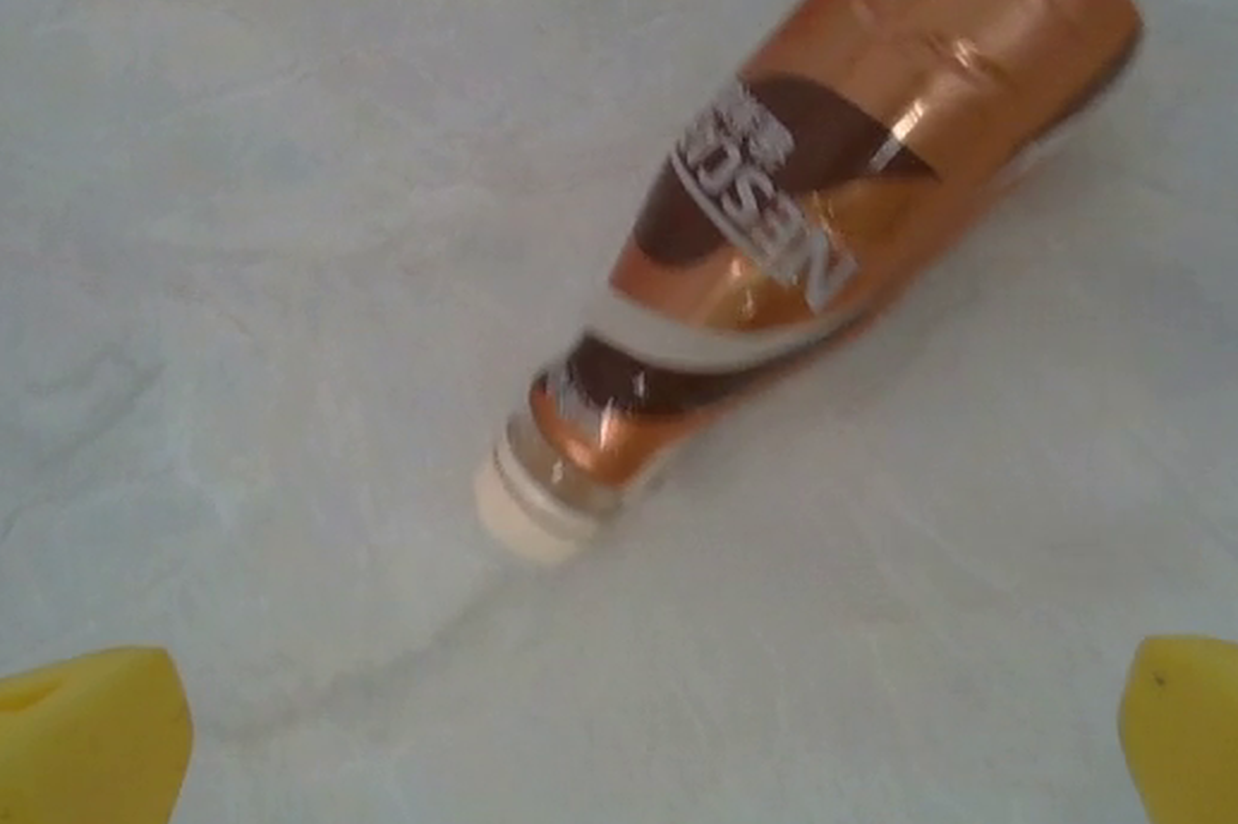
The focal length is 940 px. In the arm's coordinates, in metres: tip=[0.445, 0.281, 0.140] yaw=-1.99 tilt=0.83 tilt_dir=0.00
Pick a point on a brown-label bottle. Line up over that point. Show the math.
Brown-label bottle: at (827, 271)
Spot straight below the gripper: (884, 645)
Gap right in the image ≈ 0.006 m (measured parallel to the ground, though from here the point appears left of the landing spot)
Gap up in the image ≈ 0.066 m
Image right, in the arm's axes = (cos(yaw), sin(yaw)) = (cos(-1.99), sin(-1.99)) = (-0.407, -0.913)
Image up, in the arm's axes = (-sin(yaw), cos(yaw)) = (0.913, -0.407)
Move = gap right * image right + gap up * image up = 0.006 * (-0.407, -0.913) + 0.066 * (0.913, -0.407) = (0.058, -0.032) m
New position = tip + move = (0.445, 0.281) + (0.058, -0.032) = (0.503, 0.249) m
Distance to move = sqrt(0.058^2 + (-0.032)^2) = 0.066 m
Lined up to begin with (within 0.02 m)? 0.066 >= 0.02, so no
